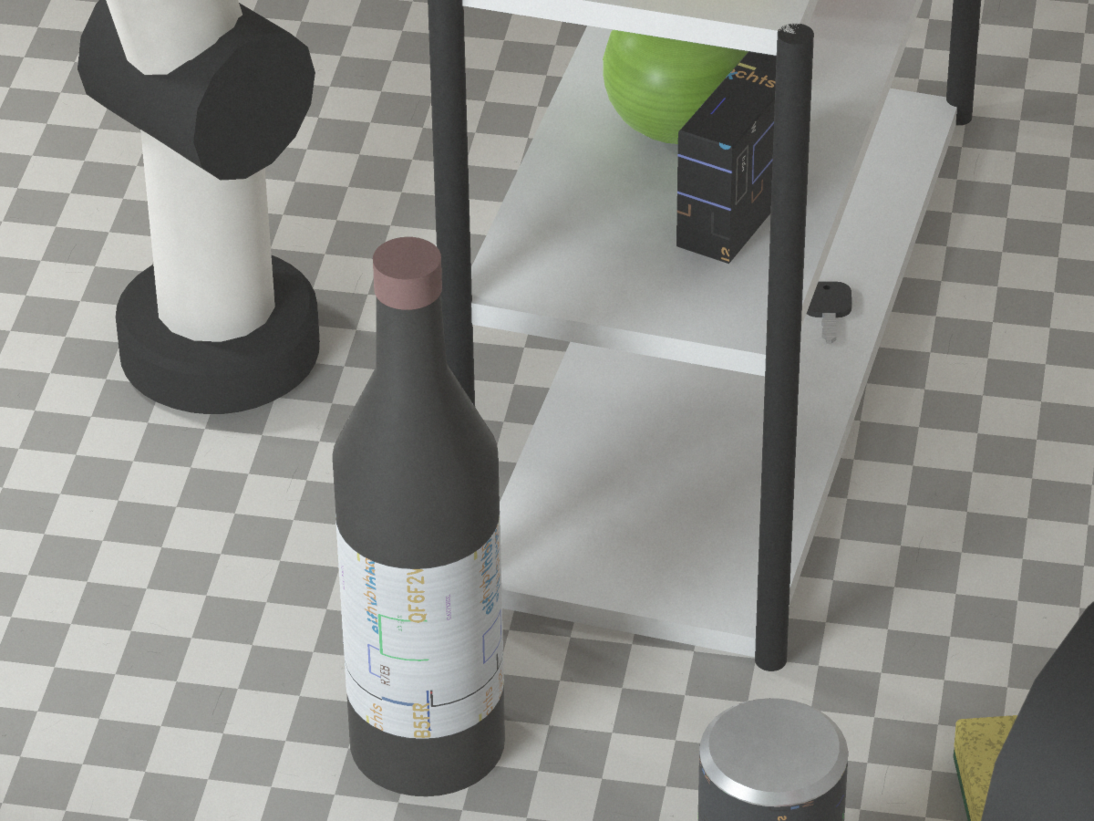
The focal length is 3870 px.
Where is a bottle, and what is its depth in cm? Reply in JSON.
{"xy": [418, 550], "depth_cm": 175.5}
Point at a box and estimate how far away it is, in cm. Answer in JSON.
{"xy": [727, 161], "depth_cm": 181.3}
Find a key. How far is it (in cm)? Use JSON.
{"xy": [830, 306], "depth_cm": 211.2}
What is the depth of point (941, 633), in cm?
194.2
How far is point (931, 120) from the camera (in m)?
2.25
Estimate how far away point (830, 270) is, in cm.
214.1
